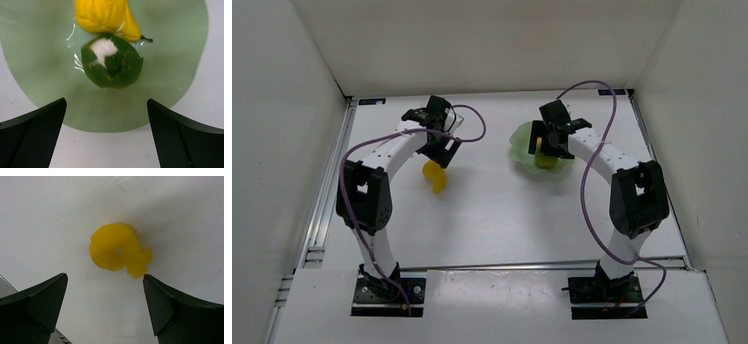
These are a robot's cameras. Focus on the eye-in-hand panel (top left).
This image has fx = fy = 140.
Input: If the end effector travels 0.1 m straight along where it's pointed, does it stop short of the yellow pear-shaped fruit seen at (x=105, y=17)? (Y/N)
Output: N
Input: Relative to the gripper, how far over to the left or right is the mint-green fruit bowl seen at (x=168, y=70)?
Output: 7.8 cm to the right
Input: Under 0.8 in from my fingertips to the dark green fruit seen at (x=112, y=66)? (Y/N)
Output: N
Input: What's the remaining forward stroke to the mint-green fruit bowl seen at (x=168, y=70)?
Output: 4.5 cm
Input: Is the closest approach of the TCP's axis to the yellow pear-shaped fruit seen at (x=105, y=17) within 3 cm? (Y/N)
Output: N
